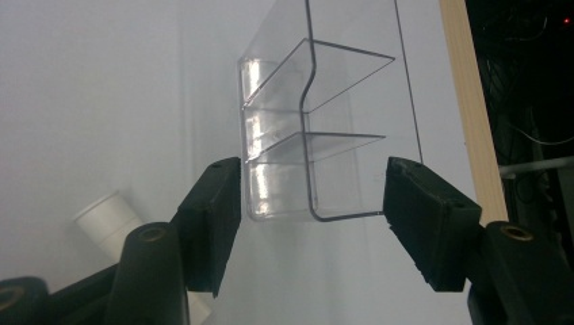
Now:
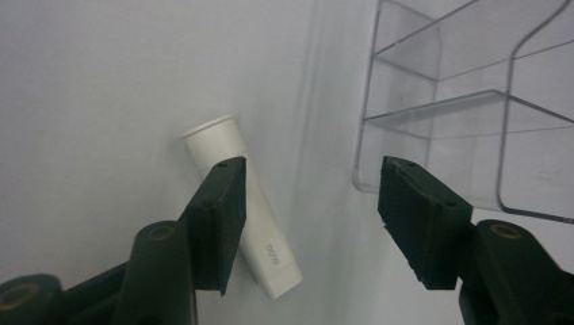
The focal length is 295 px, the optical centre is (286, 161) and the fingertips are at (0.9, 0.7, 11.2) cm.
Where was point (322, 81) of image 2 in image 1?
[202, 139]
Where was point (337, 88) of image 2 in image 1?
[216, 141]
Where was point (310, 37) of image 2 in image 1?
[183, 105]
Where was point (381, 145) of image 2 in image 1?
[267, 178]
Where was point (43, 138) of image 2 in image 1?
out of view
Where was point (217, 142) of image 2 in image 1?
[106, 217]
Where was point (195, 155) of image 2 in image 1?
[89, 232]
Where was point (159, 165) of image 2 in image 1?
[59, 249]
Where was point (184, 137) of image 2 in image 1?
[75, 219]
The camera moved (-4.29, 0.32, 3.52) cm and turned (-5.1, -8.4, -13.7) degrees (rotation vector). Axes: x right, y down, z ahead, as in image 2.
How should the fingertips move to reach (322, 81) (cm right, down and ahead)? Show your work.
Match in image 1: (202, 139)
Lens distortion: small
Without the rotation = (202, 139) rotated by (5.1, 8.4, 13.7) degrees = (257, 100)
Shift in x = 257 - 322 = -65 px
Pixels from centre = 257 - 286 = -29 px
Depth = (focal length * move right - pixels from centre * move ahead) / shift = (295 * (-4.29) - (-29) * 3.52) / (-65) = (-1265.55 - (-102.08)) / (-65) = -1163.47 / (-65) = 17.9 cm
Right of the camera = (x - centre x) * depth / focal length = (322 - 286) * 17.9 / 295 = 2.2 cm
Down from the camera = (y - centre y) * depth / focal length = (81 - 161) * 17.9 / 295 = -4.9 cm
From the fingertips = (right, down, depth) - fingertips = (2.2, -4.9, 17.9) - (0.9, 0.7, 11.2) = (1.3, -5.6, 6.7) cm
Between the fingers? no
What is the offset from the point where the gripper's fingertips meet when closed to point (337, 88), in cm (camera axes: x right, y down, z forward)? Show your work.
Match in image 1: (216, 141)
Lens distortion: small
Without the rotation = (216, 141) rotated by (5.1, 8.4, 13.7) degrees = (269, 105)
Shift in x = 269 - 337 = -68 px
Pixels from centre = 269 - 286 = -17 px
Depth = (focal length * move right - pixels from centre * move ahead) / shift = (295 * (-4.29) - (-17) * 3.52) / (-68) = (-1265.55 - (-59.84)) / (-68) = -1205.71 / (-68) = 17.7 cm
Right of the camera = (x - centre x) * depth / focal length = (337 - 286) * 17.7 / 295 = 3.1 cm
Down from the camera = (y - centre y) * depth / focal length = (88 - 161) * 17.7 / 295 = -4.4 cm
From the fingertips = (right, down, depth) - fingertips = (3.1, -4.4, 17.7) - (0.9, 0.7, 11.2) = (2.2, -5.1, 6.5) cm
Between the fingers? no
